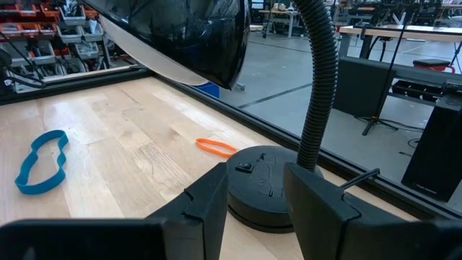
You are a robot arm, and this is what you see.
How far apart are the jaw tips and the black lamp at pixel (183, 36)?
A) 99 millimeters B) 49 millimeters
A
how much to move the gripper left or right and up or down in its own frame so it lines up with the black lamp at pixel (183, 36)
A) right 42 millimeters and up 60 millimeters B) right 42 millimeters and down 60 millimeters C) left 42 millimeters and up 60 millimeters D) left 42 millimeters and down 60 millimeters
C
